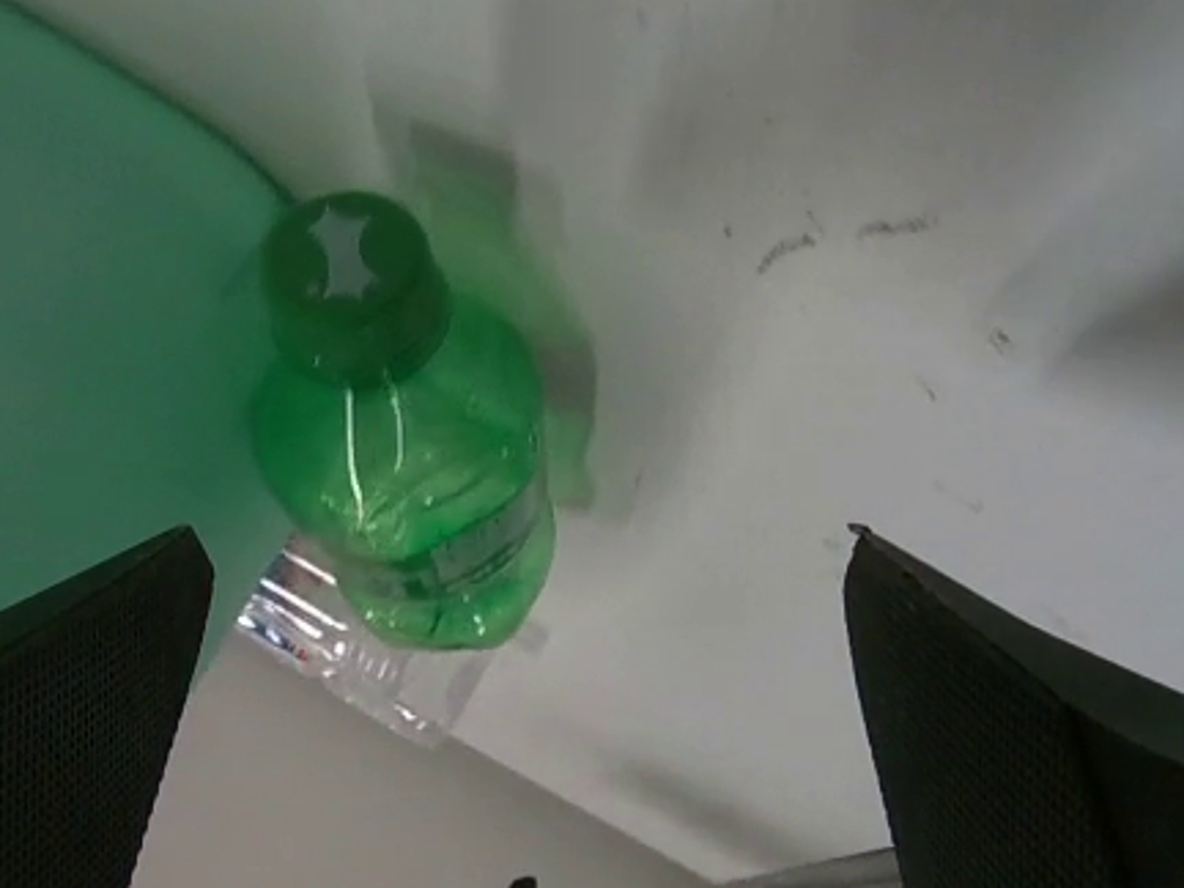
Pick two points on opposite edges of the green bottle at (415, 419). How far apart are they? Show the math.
Actual span ≈ 6.0 cm
Endpoints: (255, 434), (541, 409)
Span in pixels = sqrt((541 - 255)^2 + (434 - 409)^2) = 287 px
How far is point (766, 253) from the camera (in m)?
0.172
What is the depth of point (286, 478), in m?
0.221
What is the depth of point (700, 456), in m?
0.246
